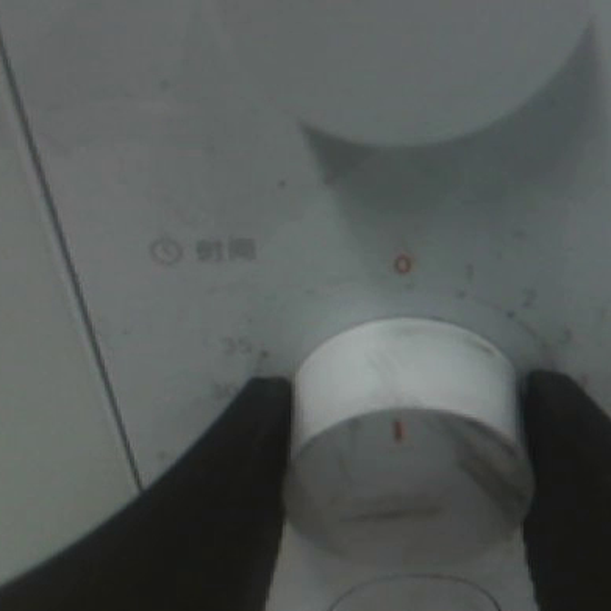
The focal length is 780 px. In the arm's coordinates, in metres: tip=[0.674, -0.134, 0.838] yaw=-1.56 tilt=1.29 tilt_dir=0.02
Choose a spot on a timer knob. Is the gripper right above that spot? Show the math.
Timer knob: at (402, 452)
Spot straight below the gripper: (402, 431)
Offset right in the image ≈ 0.000 m
Offset up in the image ≈ -0.010 m
Image right, in the arm's axes = (cos(yaw), sin(yaw)) = (cos(-1.56), sin(-1.56)) = (0.011, -1.000)
Image up, in the arm's axes = (-sin(yaw), cos(yaw)) = (1.000, 0.011)
Move = offset right × image right + offset up × image up = 0.000 × (0.011, -1.000) + (-0.010) × (1.000, 0.011) = (-0.010, 0.000) m
New position = tip + move = (0.674, -0.134) + (-0.010, 0.000) = (0.664, -0.134) m
Length of the move = √((-0.010)² + 0.000²) = 0.010 m
Lined up (within 0.02 m)? 0.010 < 0.02, so yes
